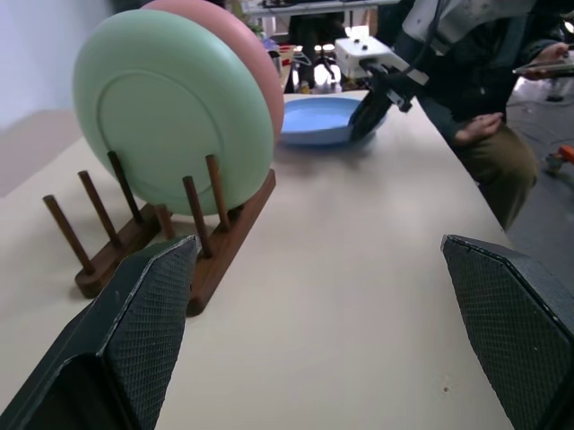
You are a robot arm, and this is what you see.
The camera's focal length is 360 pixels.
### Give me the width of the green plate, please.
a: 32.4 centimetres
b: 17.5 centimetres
b

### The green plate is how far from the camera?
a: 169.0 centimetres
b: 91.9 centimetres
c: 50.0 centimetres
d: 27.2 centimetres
d

